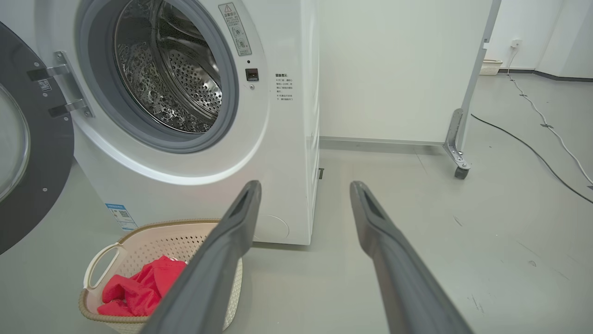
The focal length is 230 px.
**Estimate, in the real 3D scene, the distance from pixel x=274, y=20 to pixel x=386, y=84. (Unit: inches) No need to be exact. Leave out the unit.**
27

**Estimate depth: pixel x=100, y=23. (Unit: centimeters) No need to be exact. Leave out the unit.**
40

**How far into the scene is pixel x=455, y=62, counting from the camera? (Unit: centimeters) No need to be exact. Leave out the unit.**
79

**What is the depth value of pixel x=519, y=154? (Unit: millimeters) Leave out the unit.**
1006

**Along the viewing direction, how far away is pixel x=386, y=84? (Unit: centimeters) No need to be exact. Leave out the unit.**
88

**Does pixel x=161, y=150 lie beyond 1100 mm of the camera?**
no

